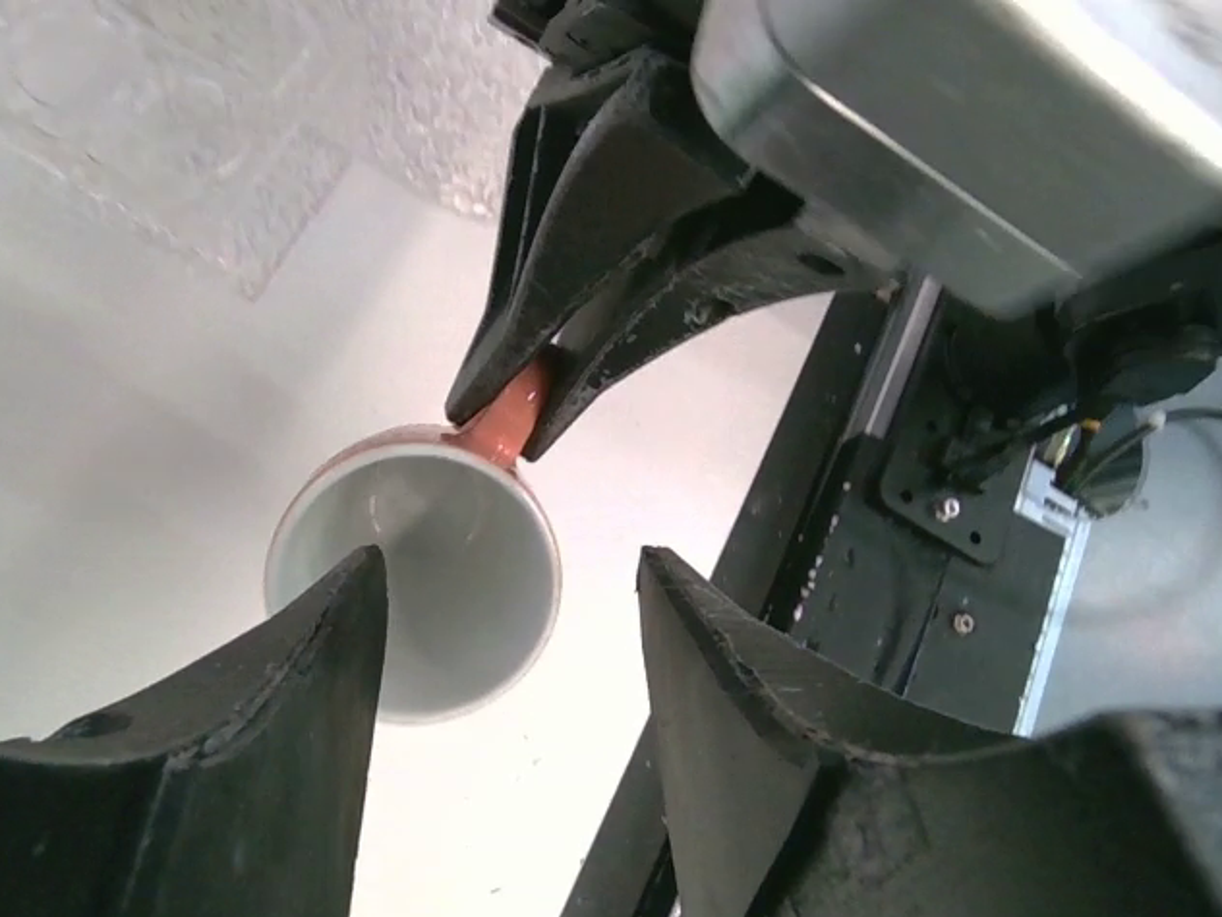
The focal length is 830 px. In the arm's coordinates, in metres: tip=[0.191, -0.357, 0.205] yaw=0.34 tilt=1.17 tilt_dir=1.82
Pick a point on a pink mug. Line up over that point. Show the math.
Pink mug: pixel (424, 494)
Spot straight below the gripper: (464, 601)
Offset right in the picture ≈ -0.011 m
Offset up in the picture ≈ 0.025 m
Picture right, in the arm's axes = (cos(yaw), sin(yaw)) = (cos(0.34), sin(0.34)) = (0.943, 0.333)
Picture up, in the arm's axes = (-sin(yaw), cos(yaw)) = (-0.333, 0.943)
Move = offset right × picture right + offset up × picture up = -0.011 × (0.943, 0.333) + 0.025 × (-0.333, 0.943) = (-0.019, 0.020) m
Target = tip + move = (0.191, -0.357) + (-0.019, 0.020) = (0.172, -0.337) m
Length of the move = √((-0.019)² + 0.020²) = 0.028 m
Already lined up (within 0.02 m)? 0.028 ≥ 0.02, so no
